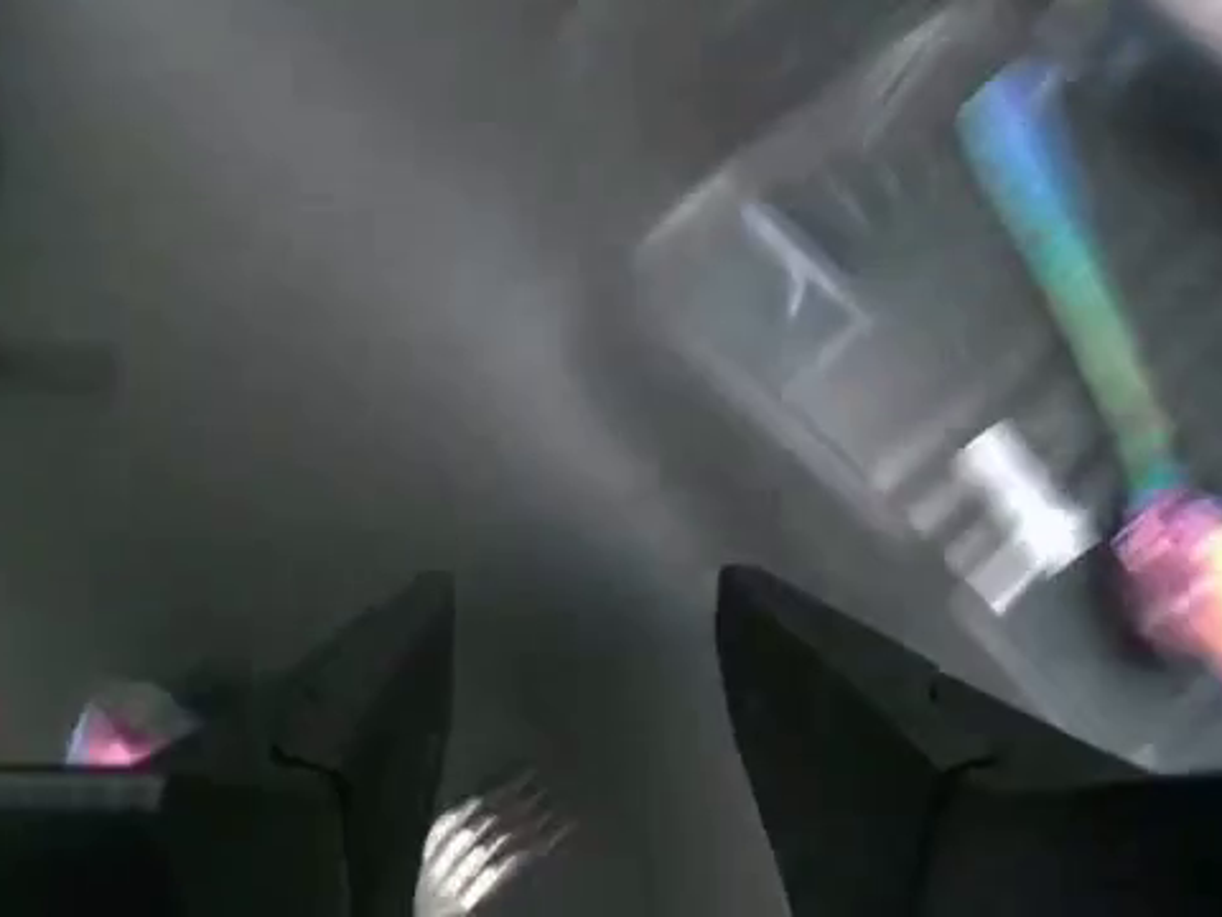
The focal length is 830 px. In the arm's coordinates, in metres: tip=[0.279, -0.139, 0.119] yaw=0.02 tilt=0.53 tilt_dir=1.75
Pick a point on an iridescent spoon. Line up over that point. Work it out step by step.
Iridescent spoon: at (1108, 411)
Going straight down, the gripper lands at: (589, 598)
Error right in the picture ≈ 0.133 m
Error up in the picture ≈ 0.046 m
Picture right, in the arm's axes = (cos(yaw), sin(yaw)) = (cos(0.02), sin(0.02)) = (1.000, 0.020)
Picture up, in the arm's axes = (-sin(yaw), cos(yaw)) = (-0.020, 1.000)
Move = error right × picture right + error up × picture up = 0.133 × (1.000, 0.020) + 0.046 × (-0.020, 1.000) = (0.132, 0.049) m
Target = tip + move = (0.279, -0.139) + (0.132, 0.049) = (0.411, -0.090) m
Length of the move = √(0.132² + 0.049²) = 0.141 m
Lined up to begin with (within 0.02 m)? 0.141 ≥ 0.02, so no
